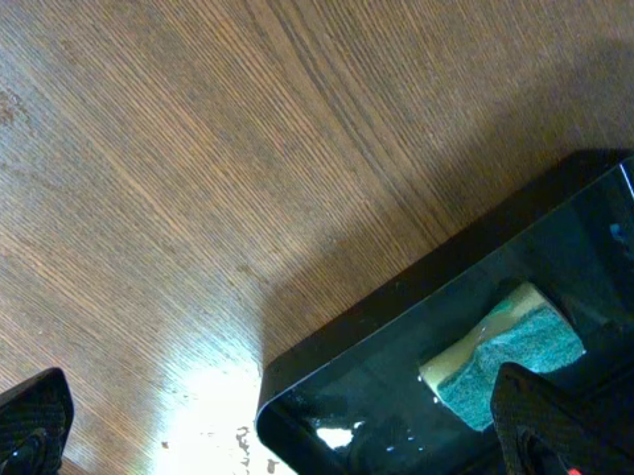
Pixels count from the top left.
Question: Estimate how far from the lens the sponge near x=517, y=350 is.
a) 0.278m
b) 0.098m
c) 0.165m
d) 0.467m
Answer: a

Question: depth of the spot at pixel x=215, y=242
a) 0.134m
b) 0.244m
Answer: b

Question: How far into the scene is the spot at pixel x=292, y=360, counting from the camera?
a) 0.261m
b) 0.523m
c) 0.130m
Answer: a

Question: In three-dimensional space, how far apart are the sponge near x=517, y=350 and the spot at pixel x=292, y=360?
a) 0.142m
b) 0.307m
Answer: a

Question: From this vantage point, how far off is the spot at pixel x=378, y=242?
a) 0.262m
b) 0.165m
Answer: a

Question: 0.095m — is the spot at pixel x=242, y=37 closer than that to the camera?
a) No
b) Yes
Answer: a

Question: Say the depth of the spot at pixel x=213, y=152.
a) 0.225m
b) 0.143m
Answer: a

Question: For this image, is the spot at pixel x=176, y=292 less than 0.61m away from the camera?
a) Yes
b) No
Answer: a

